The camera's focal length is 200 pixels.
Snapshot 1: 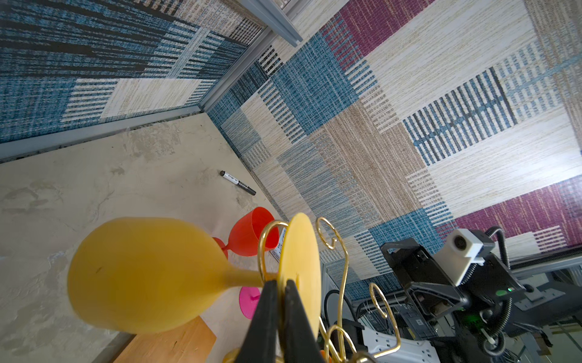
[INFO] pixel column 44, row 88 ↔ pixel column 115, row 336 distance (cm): 35.2
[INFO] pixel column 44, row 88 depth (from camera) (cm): 29.2
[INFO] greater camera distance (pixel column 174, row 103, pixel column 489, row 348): pixel column 174, row 103
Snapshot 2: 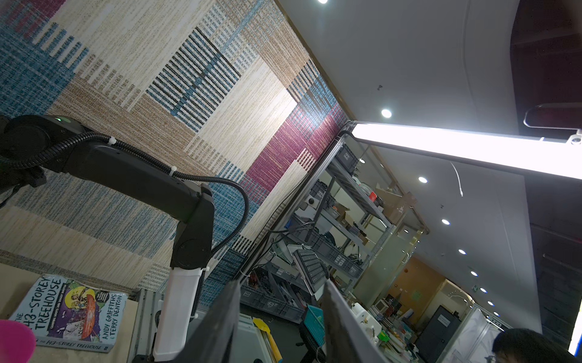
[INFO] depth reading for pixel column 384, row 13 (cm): 158.2
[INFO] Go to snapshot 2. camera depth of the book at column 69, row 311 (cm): 46.4
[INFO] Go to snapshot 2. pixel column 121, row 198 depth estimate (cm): 58.6
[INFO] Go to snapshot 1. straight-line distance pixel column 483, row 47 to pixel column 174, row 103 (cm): 80.9
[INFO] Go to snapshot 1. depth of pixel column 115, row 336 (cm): 29.6
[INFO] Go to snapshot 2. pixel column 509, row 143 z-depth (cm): 43.3
